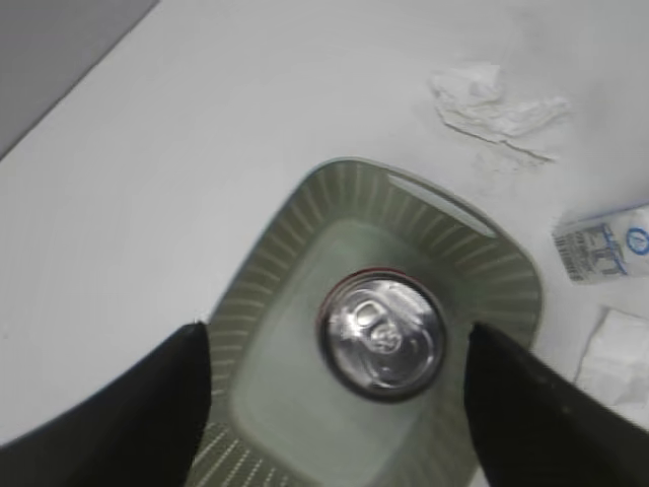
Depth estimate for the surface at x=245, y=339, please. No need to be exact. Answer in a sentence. The camera is 0.34 meters from the surface at x=245, y=339.
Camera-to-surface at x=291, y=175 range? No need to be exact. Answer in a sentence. The depth is 0.36 meters.
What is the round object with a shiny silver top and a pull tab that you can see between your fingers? It is a drink can.
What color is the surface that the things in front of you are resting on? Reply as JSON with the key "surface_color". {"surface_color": "white"}
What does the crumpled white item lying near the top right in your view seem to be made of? It seems to be made of thin paper, like a tissue.
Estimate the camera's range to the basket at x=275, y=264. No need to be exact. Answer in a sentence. It's roughly 0.32 meters from the lens.
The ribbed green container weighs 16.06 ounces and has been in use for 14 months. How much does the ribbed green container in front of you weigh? The ribbed green container weighs 16.06 ounces.
